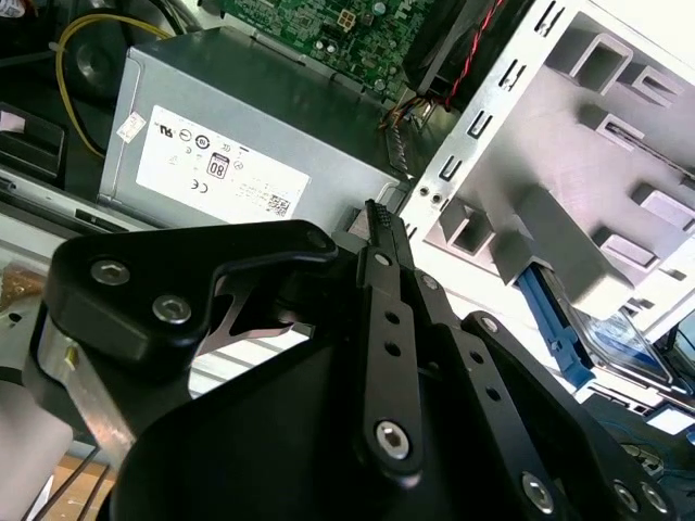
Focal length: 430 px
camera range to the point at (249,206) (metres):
0.218
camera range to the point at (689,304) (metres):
0.432
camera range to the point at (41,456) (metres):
0.393
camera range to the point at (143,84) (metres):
0.189
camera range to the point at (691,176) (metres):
0.342
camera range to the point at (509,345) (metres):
0.109
